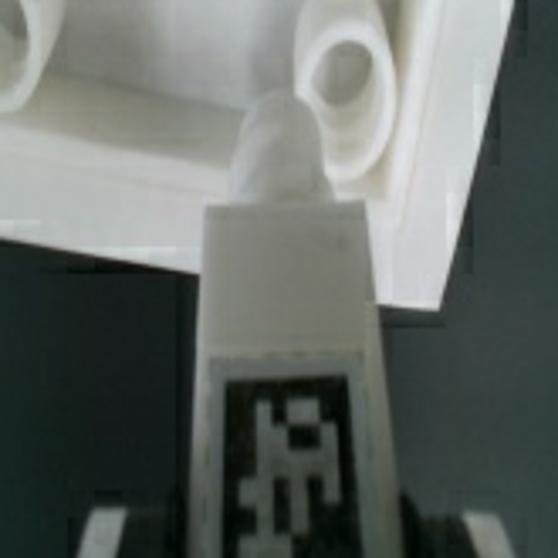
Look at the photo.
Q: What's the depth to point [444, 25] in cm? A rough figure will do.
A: Maybe 17 cm.
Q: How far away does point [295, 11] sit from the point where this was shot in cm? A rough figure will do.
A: Around 19 cm.
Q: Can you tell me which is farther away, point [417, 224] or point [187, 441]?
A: Point [187, 441] lies farther out.
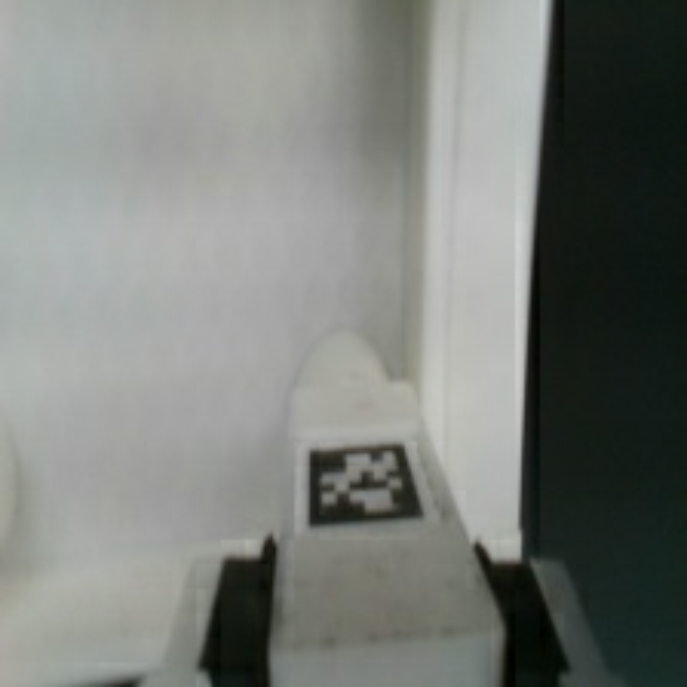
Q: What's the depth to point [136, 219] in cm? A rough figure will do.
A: Maybe 14 cm.
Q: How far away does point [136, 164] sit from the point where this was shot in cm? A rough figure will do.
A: Around 14 cm.
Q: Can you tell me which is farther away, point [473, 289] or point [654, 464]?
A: Point [654, 464] lies farther out.
